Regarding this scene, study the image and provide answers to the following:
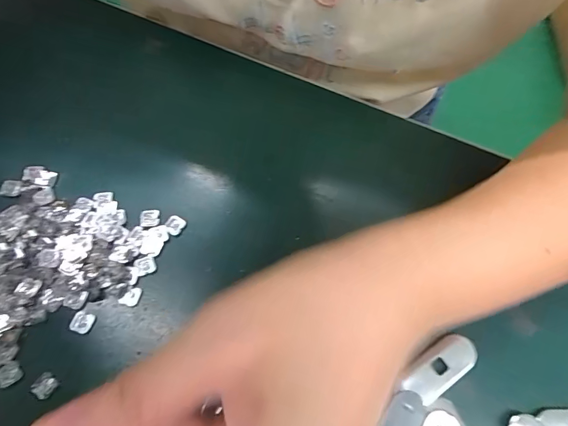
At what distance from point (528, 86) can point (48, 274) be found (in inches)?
27.71

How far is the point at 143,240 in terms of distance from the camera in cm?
21.9

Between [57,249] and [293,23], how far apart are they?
191mm

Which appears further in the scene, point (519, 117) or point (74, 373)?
point (519, 117)

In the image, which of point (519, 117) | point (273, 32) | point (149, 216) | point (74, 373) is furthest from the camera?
point (519, 117)

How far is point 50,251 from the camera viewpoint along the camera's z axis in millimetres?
208

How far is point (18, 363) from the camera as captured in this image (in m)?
0.193

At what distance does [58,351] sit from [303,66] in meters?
0.252

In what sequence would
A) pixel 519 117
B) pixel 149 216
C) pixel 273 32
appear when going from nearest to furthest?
pixel 149 216
pixel 273 32
pixel 519 117

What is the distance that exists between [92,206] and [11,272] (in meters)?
0.053

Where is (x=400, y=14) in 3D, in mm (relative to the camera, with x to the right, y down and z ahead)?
(63, -107, 204)

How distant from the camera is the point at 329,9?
21.0 cm

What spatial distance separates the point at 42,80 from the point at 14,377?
0.214 meters

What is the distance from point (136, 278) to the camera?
21.1cm

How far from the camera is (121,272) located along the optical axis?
0.692 ft

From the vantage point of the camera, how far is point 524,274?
15.3 centimetres

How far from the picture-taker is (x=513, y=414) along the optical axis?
0.198 m

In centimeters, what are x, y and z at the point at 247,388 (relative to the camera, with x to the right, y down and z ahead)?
(-1.0, 4.7, 10.1)

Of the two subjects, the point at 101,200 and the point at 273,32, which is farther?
the point at 273,32

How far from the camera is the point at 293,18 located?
0.231m

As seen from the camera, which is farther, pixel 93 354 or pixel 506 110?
pixel 506 110

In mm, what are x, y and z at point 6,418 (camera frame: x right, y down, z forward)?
(-137, 101, 187)

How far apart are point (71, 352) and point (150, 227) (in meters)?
0.076
